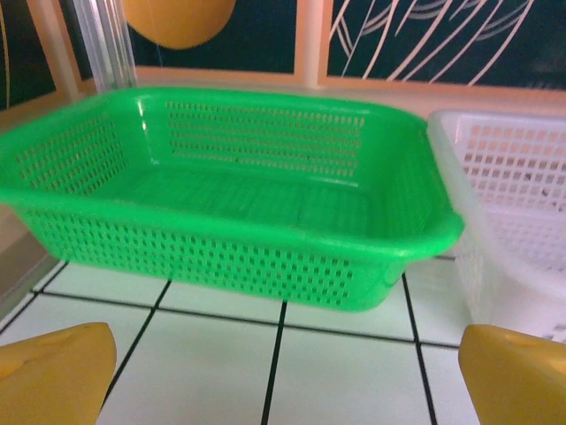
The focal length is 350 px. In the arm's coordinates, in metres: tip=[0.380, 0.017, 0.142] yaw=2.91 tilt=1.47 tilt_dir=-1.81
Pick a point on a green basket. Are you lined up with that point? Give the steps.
Green basket: pixel (238, 199)
Going straight down, the gripper lands: below the picture
Error right in the picture ≈ -0.048 m
Error up in the picture ≈ 0.283 m
Picture right, in the arm's axes = (cos(yaw), sin(yaw)) = (cos(2.91), sin(2.91)) = (-0.973, 0.230)
Picture up, in the arm's axes = (-sin(yaw), cos(yaw)) = (-0.230, -0.973)
Move = error right × picture right + error up × picture up = -0.048 × (-0.973, 0.230) + 0.283 × (-0.230, -0.973) = (-0.018, -0.286) m
Target = tip + move = (0.380, 0.017) + (-0.018, -0.286) = (0.362, -0.269) m
Length of the move = √((-0.018)² + (-0.286)²) = 0.287 m
Lined up (within 0.02 m)? 0.287 ≥ 0.02, so no
